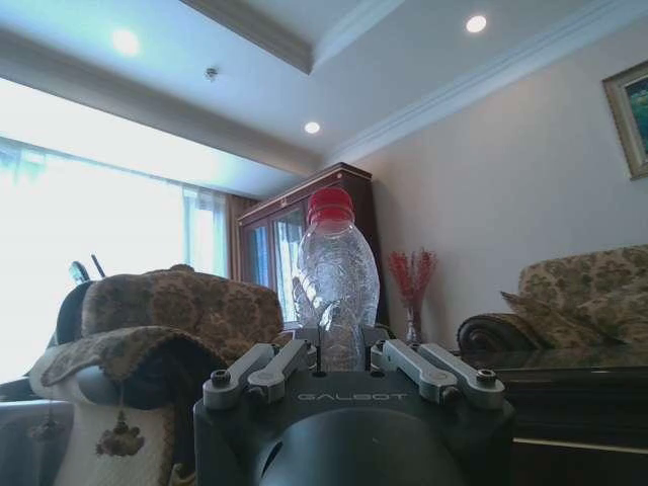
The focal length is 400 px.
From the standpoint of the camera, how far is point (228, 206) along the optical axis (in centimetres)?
434.7

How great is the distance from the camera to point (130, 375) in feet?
3.150

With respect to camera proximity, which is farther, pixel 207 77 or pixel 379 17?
pixel 207 77

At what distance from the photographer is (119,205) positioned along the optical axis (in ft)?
11.811

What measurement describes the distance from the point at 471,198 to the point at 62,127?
3.034m

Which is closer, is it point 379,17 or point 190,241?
point 379,17

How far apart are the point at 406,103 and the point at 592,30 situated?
1.304 metres

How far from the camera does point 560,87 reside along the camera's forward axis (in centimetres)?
253.1

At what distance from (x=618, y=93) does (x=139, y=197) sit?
377.0cm

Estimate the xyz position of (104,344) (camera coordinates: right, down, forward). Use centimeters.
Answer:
(-55.5, 25.6, 101.9)

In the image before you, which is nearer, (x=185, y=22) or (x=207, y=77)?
(x=185, y=22)

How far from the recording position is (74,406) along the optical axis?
4.969 ft

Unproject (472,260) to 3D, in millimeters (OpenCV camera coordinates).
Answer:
(1089, 104, 2807)

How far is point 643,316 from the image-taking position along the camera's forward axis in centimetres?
165.7

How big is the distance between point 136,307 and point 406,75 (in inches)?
97.07

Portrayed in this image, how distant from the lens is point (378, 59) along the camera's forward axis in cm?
274.7

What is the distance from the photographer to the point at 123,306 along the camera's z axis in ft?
5.135
